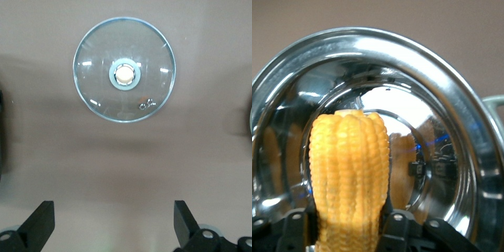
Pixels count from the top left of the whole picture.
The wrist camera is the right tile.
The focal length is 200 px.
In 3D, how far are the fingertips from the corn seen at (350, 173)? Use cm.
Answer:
5.8 centimeters
